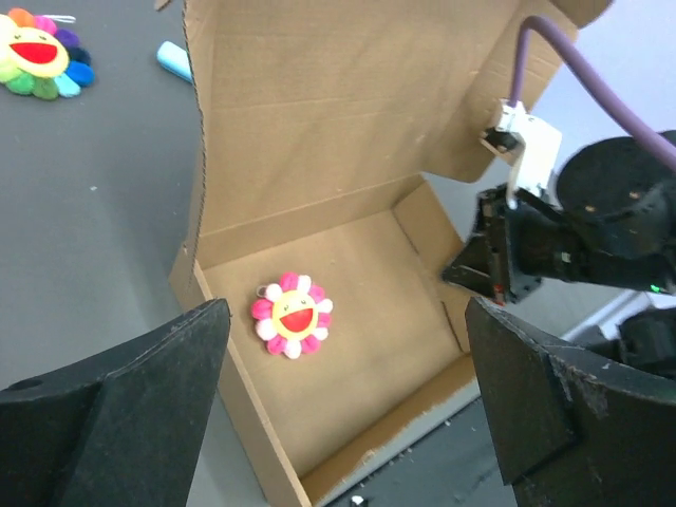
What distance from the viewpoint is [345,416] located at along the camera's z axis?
0.344 m

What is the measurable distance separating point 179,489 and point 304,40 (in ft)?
0.634

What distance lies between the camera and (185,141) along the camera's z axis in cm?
36.6

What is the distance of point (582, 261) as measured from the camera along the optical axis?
303mm

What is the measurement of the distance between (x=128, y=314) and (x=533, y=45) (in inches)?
13.90

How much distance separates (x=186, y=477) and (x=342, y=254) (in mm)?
303

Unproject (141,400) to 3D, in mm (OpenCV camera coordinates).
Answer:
(-44, 32, 88)

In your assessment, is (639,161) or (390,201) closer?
(639,161)

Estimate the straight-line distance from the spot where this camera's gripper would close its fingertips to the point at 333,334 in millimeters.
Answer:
224

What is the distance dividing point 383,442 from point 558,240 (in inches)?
7.95

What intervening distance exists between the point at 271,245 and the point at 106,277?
131mm

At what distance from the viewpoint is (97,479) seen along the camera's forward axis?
0.074 metres

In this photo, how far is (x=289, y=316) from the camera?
33.1 cm

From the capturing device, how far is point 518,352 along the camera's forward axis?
0.341ft

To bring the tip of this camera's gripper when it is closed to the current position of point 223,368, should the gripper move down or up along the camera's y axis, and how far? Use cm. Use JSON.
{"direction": "down", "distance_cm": 5.7}

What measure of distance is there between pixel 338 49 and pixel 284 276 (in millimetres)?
182

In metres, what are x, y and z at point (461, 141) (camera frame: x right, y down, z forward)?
(0.108, -0.104, 0.378)

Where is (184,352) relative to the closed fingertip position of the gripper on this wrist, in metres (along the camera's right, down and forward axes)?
(-0.044, 0.007, -0.038)

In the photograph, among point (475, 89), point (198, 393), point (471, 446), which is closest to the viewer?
point (198, 393)

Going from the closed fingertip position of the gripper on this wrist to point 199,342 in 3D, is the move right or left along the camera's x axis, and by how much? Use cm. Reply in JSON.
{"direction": "left", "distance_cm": 4.4}

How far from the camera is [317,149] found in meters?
0.282

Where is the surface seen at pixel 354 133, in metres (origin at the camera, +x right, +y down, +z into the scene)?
(0.008, -0.085, 0.292)

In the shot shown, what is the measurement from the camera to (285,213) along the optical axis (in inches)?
13.07

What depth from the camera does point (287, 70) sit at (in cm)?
21.0

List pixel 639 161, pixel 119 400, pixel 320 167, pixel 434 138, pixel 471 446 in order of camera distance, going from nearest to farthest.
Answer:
pixel 119 400, pixel 639 161, pixel 320 167, pixel 434 138, pixel 471 446

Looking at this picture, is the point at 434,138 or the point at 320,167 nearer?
the point at 320,167

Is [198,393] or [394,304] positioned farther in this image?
[394,304]
